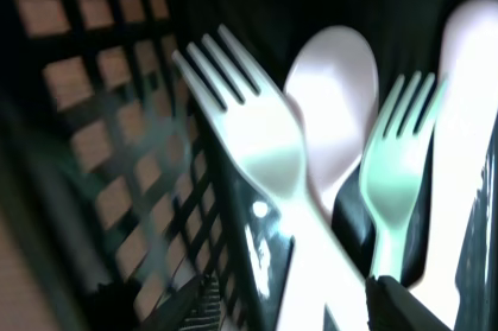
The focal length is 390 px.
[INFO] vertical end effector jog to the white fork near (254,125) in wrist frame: Up by 27 millimetres
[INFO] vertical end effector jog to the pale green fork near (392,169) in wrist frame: Up by 11 millimetres
